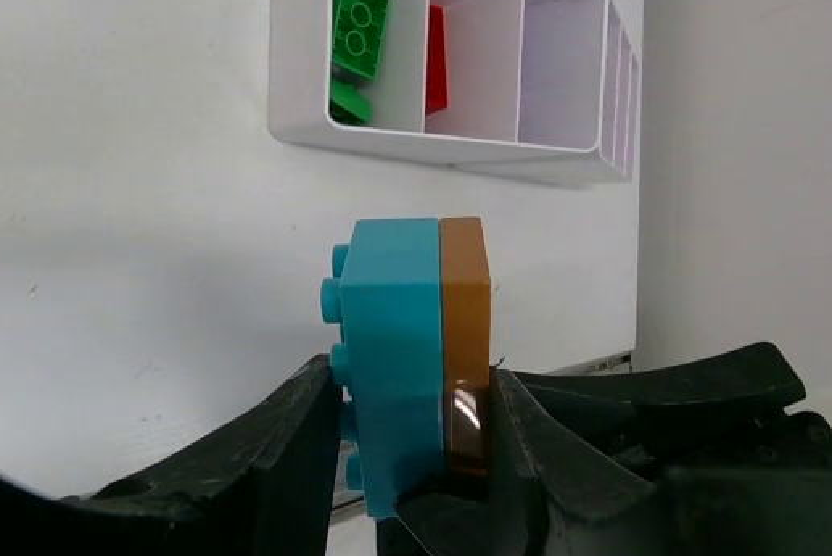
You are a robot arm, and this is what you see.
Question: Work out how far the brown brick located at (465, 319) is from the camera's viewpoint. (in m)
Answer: 0.131 metres.

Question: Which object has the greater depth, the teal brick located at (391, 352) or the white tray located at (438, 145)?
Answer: The white tray.

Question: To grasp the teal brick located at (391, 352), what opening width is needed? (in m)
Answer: 0.023 metres.

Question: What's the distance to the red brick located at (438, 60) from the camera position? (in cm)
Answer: 39.2 centimetres.

